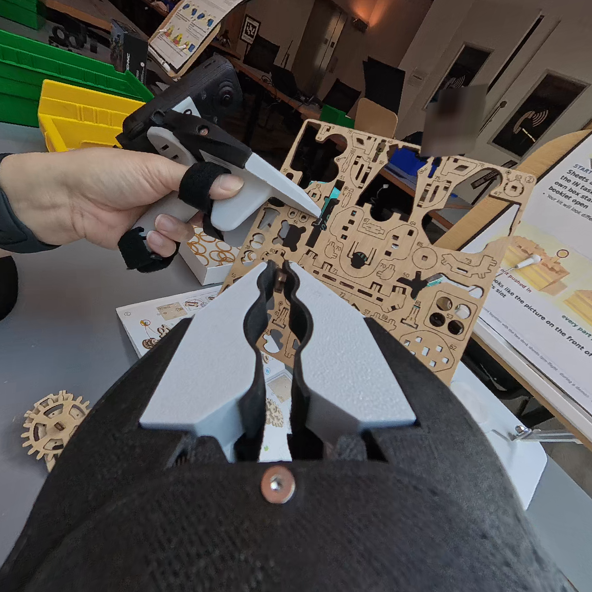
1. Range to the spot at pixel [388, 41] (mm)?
4727 mm
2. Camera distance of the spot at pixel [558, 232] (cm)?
30.8 cm
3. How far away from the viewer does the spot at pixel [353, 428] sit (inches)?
2.6 in
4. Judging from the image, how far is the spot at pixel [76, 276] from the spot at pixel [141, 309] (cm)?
8.4 cm
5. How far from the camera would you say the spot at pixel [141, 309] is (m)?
0.318 m
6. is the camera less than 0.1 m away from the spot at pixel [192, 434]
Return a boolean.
true
